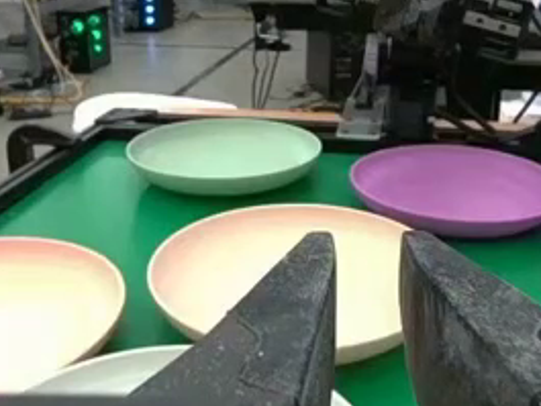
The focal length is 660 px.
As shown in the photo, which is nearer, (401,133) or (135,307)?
(135,307)

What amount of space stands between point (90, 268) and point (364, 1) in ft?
1.061

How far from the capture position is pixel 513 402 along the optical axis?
62 mm

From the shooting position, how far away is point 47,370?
1.264ft

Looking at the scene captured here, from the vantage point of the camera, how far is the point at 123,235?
0.568 meters

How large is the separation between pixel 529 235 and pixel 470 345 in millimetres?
518

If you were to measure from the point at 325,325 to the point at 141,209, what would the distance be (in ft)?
1.812

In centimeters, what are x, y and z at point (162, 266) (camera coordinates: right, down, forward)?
(-7.3, 4.3, 46.3)

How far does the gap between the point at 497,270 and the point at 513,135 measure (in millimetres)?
299

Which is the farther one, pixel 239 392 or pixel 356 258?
pixel 356 258

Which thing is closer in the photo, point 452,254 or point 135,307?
point 452,254

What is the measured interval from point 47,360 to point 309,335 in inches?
14.11

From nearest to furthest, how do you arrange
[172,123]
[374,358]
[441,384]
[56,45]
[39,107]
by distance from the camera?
[441,384]
[374,358]
[172,123]
[39,107]
[56,45]

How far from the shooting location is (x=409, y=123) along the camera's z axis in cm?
74.7

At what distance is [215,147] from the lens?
74.3 cm

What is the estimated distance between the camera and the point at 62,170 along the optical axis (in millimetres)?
714

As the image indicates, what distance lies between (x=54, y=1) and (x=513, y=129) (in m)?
4.398

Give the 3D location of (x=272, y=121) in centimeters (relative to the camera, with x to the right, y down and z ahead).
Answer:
(0.3, -10.3, 82.7)

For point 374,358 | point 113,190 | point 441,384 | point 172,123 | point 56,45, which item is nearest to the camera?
point 441,384

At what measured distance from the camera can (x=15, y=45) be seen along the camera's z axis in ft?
15.430

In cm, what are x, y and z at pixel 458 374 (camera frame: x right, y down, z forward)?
(2.2, 2.0, 7.7)

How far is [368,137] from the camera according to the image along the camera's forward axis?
2.502 feet

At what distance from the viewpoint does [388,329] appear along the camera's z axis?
0.397 m
